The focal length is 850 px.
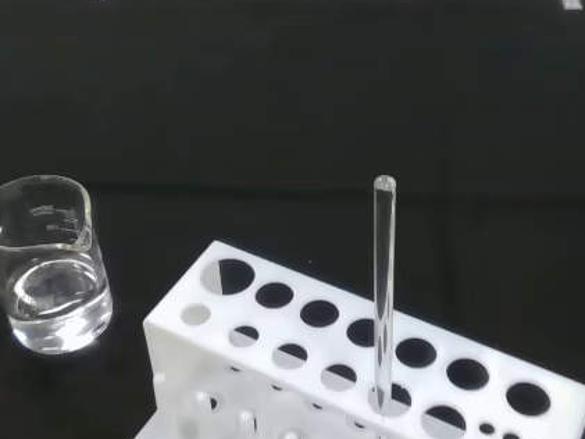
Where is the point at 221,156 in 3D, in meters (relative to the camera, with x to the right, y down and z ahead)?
(-0.059, -0.053, 0.709)

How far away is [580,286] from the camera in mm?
592

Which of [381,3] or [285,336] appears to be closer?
[285,336]

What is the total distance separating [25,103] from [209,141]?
0.580 ft

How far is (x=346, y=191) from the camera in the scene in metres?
0.673

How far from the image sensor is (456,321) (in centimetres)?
57.2

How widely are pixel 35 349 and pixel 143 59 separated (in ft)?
1.164

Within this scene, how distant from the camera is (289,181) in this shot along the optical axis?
26.87 inches

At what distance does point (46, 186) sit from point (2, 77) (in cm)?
30.1

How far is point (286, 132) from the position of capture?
0.730 metres

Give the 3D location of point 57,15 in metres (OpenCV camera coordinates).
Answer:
(-0.241, -0.210, 0.883)

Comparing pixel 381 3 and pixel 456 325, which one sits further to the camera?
pixel 381 3

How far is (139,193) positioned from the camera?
2.217 feet

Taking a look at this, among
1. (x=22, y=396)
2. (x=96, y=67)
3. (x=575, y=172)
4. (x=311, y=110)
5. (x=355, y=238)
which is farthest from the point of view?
(x=96, y=67)

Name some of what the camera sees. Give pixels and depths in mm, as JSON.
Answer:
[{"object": "rack", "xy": [350, 403], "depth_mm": 420}, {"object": "rod", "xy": [382, 291], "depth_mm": 340}]

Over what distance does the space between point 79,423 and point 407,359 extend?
0.666 feet

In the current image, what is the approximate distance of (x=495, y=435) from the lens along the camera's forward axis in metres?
0.405

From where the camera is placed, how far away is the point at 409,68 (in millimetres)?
799
